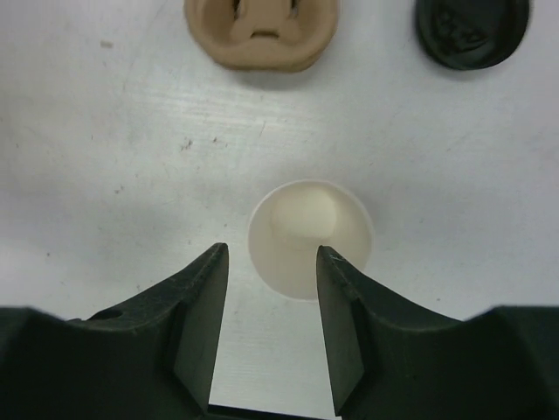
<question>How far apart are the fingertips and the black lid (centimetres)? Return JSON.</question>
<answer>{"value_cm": 26.2}</answer>
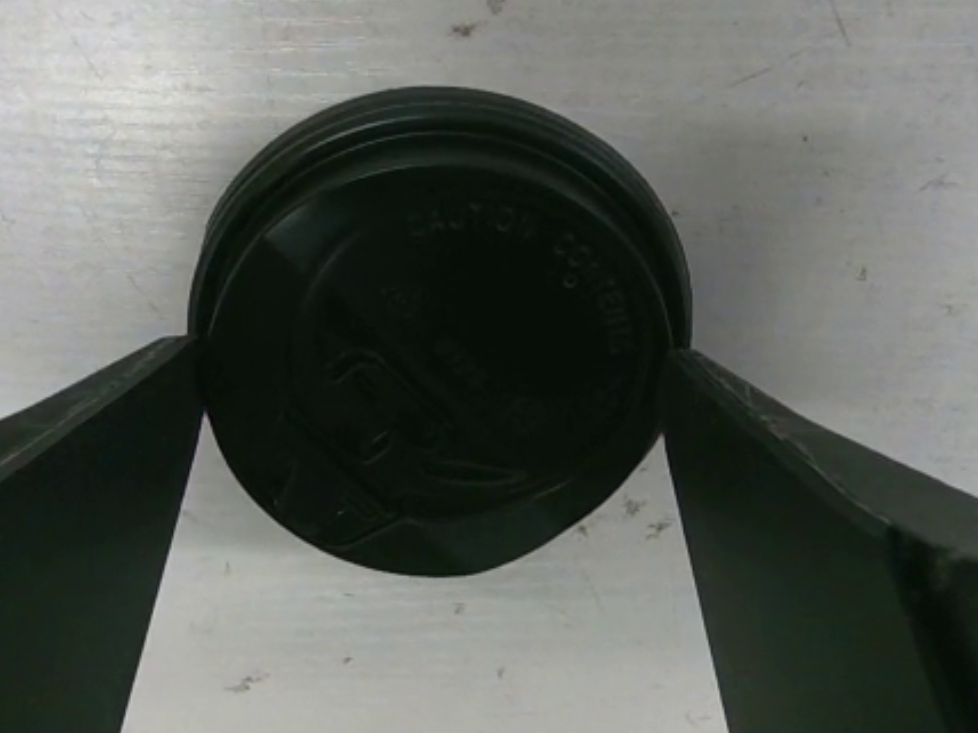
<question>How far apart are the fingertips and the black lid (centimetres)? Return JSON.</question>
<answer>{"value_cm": 1.1}</answer>
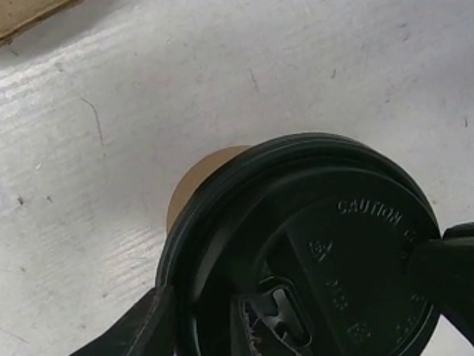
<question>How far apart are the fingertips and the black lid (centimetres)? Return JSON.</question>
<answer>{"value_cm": 3.4}</answer>
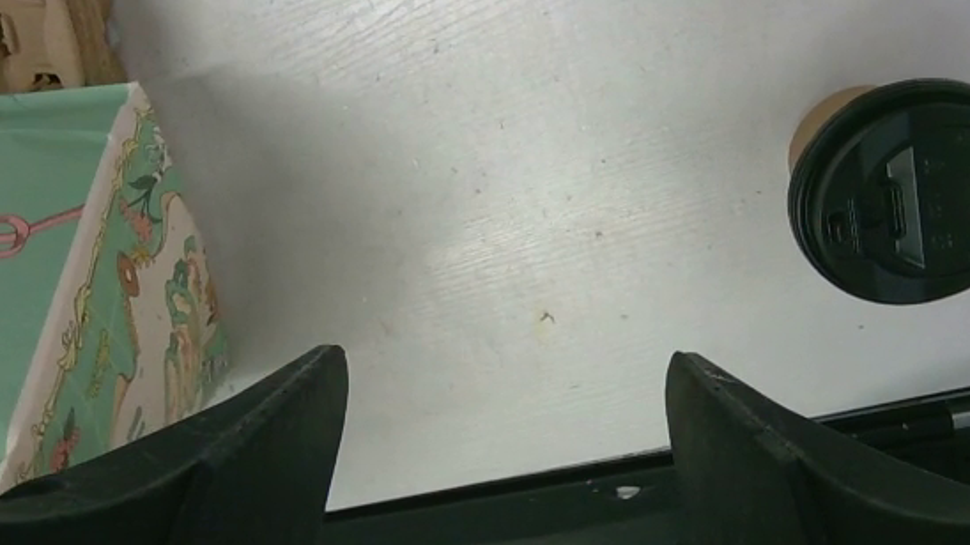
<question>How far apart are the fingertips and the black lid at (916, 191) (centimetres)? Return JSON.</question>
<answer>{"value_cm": 19.3}</answer>
